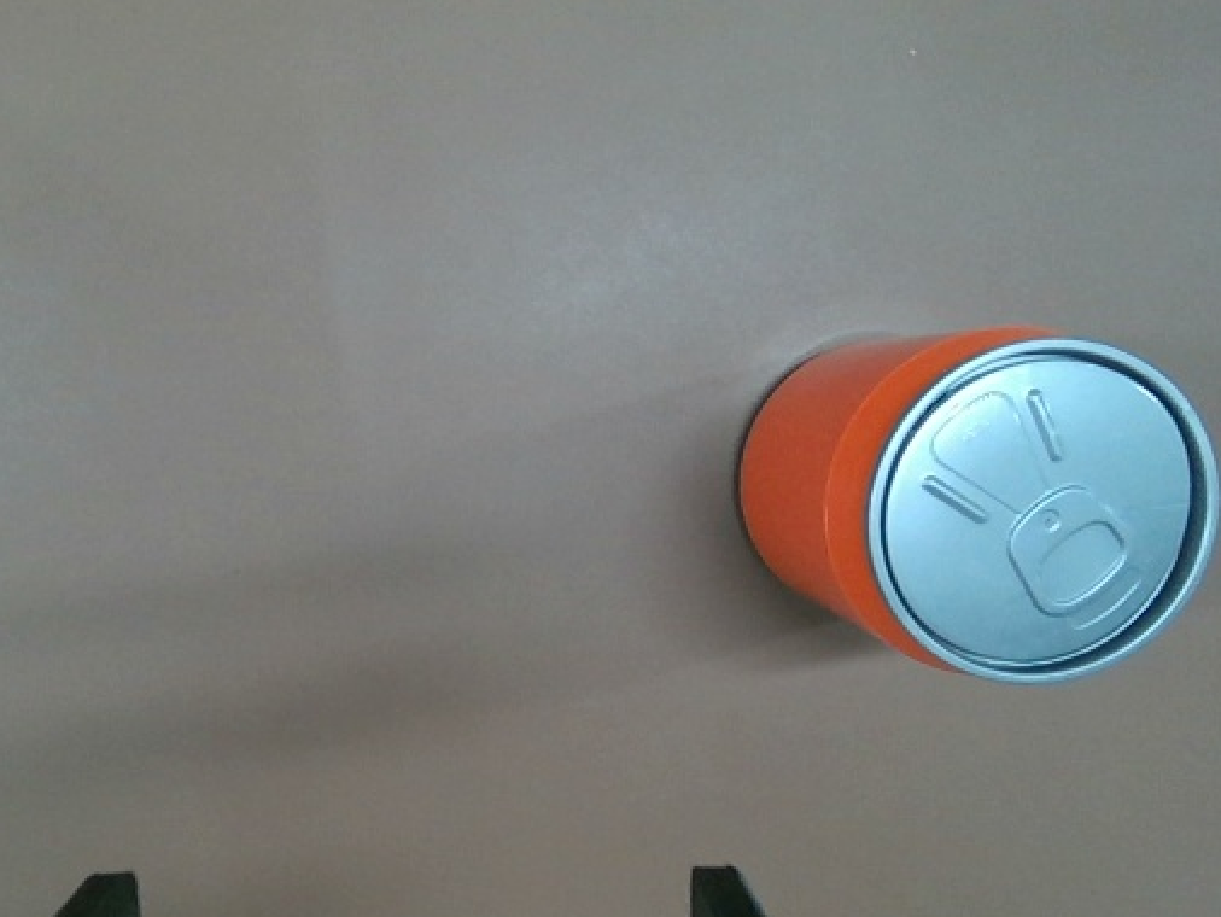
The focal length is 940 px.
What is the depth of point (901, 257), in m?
0.62
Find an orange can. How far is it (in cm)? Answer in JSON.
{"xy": [995, 495], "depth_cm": 44.0}
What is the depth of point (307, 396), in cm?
63.6
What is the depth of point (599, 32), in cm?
59.5
